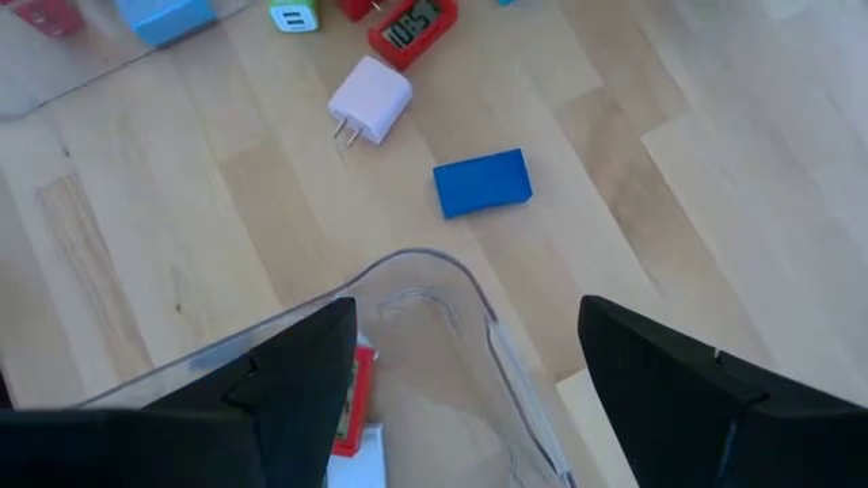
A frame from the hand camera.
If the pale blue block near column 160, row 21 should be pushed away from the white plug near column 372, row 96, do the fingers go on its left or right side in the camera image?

Right.

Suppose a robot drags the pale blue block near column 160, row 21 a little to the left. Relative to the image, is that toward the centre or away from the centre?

Away from the centre.

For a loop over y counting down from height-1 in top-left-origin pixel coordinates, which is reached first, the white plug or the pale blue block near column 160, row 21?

The white plug.

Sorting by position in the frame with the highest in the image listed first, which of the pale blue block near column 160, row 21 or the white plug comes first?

The pale blue block.

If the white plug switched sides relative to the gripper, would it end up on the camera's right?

Yes.

